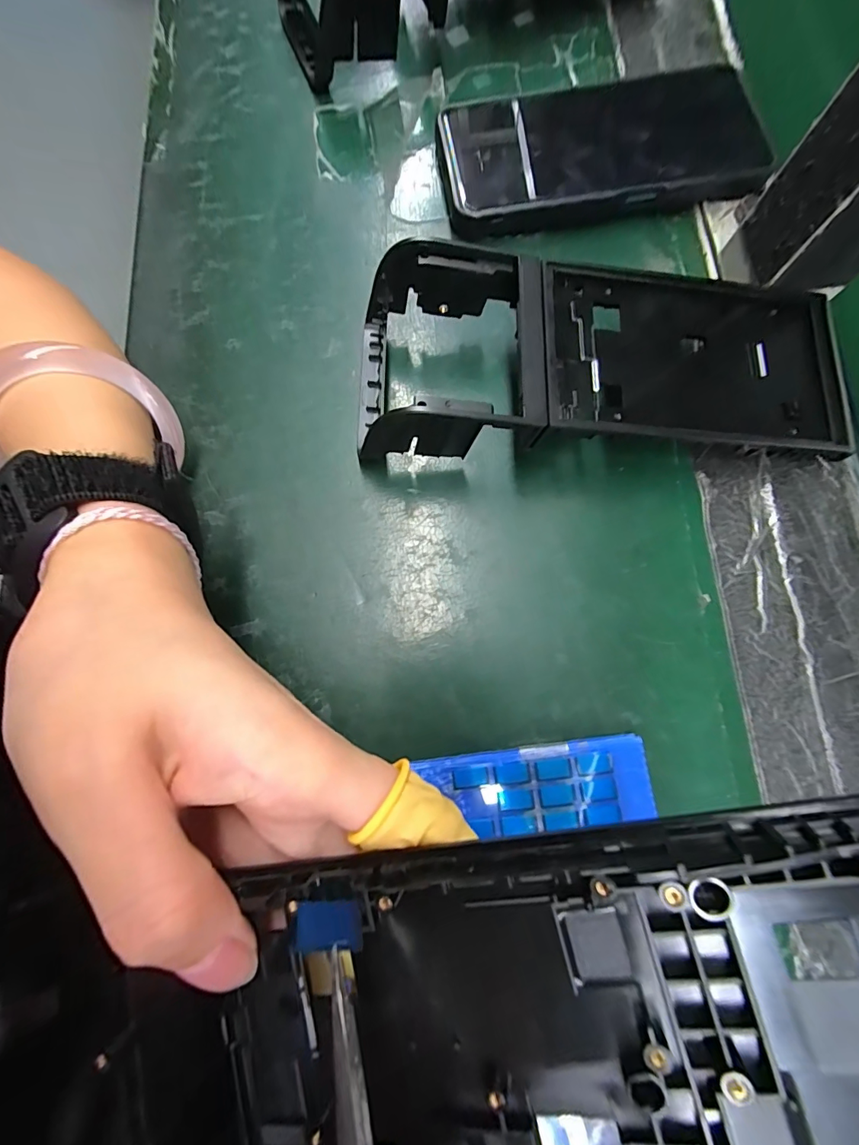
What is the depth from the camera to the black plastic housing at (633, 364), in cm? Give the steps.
Opposite edges: (360, 361), (839, 355)
True size across the line of sight ~ 20.6 cm
Size in pixels = sqrt((839 - 360)**2 + (361 - 355)**2) = 479 px
Focal length ~ 430 px
Depth = focal length * true size / size in pixels = 430 * 20.6 / 479 = 18.5 cm
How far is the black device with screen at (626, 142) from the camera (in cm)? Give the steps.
Opposite edges: (441, 179), (761, 127)
True size across the line of sight ~ 17.5 cm
Size in pixels = sqrt((761 - 441)**2 + (179 - 127)**2) = 324 px
Depth = focal length * true size / size in pixels = 430 * 17.5 / 324 = 23.2 cm
